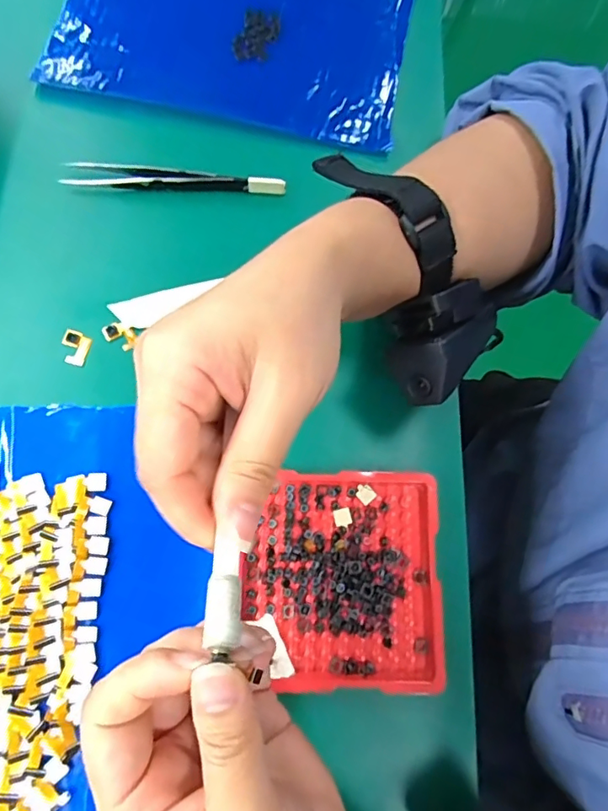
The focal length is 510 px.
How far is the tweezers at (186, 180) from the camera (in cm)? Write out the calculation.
Edges: (60, 178), (286, 187)
Physical size across the line of sight ≈ 13.2 cm
Size in pixels = √((286 - 60)² + (187 - 178)²) = 226 px
Depth = focal length · physical size / size in pixels = 510 · 13.2 / 226 = 29.8 cm
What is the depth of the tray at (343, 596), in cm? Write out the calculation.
Edges: (342, 471), (340, 689)
Physical size across the line of sight ≈ 10.7 cm
Size in pixels = √((342 - 340)² + (689 - 471)²) = 218 px
Depth = focal length · physical size / size in pixels = 510 · 10.7 / 218 = 25.0 cm
